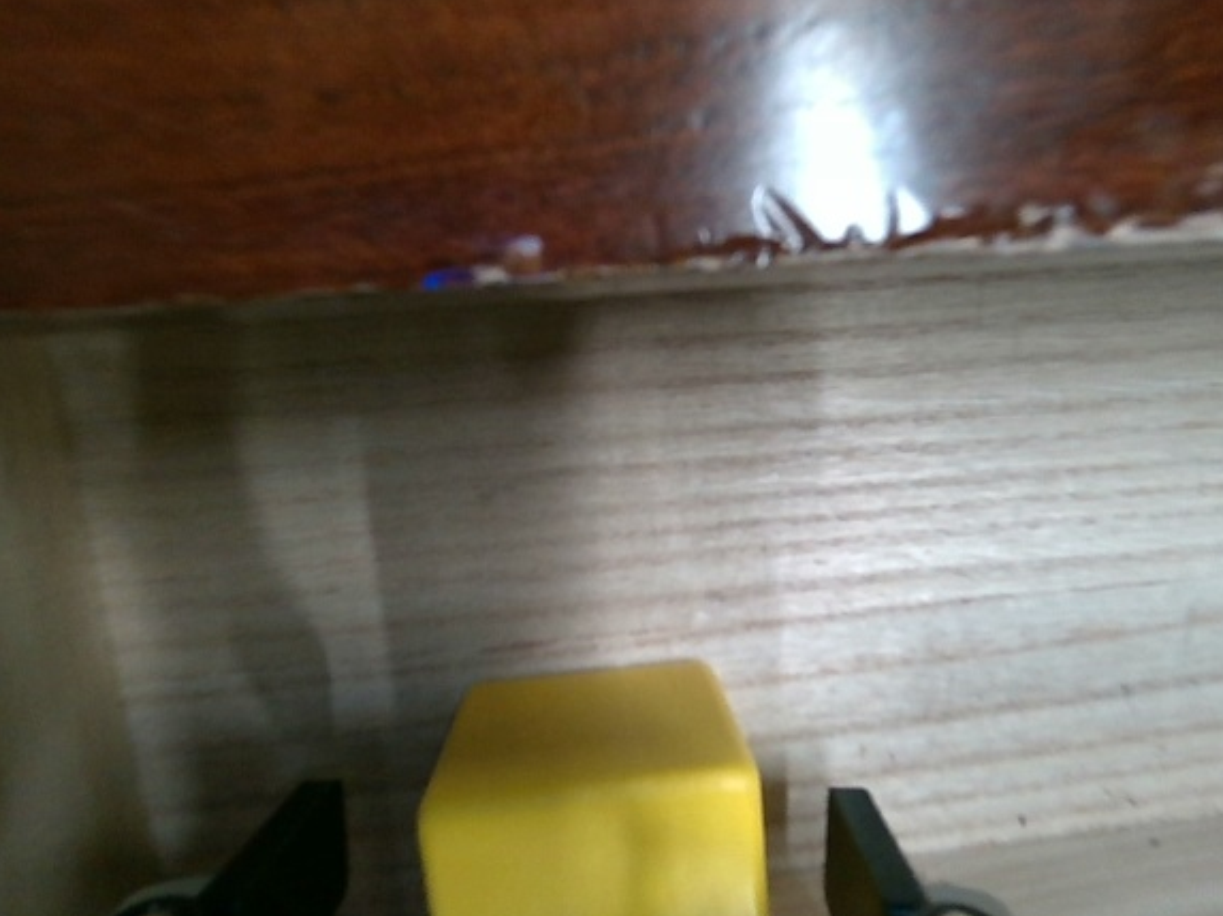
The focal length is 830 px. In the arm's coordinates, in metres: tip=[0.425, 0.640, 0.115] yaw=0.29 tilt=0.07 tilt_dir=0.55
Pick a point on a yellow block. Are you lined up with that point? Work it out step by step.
Yellow block: at (592, 844)
Going straight down, the gripper lands at: (593, 808)
Error right in the image ≈ -0.001 m
Error up in the image ≈ 0.015 m, ignoring height (the point only appears below the landing spot because of the viewpoint)
Image right, in the arm's axes = (cos(yaw), sin(yaw)) = (cos(0.29), sin(0.29)) = (0.958, 0.286)
Image up, in the arm's axes = (-sin(yaw), cos(yaw)) = (-0.286, 0.958)
Move = error right × image right + error up × image up = -0.001 × (0.958, 0.286) + 0.015 × (-0.286, 0.958) = (-0.005, 0.014) m
New position = tip + move = (0.425, 0.640) + (-0.005, 0.014) = (0.420, 0.654) m
Distance to move = √((-0.005)² + 0.014²) = 0.015 m
Lined up (within 0.02 m)? 0.015 < 0.02, so yes
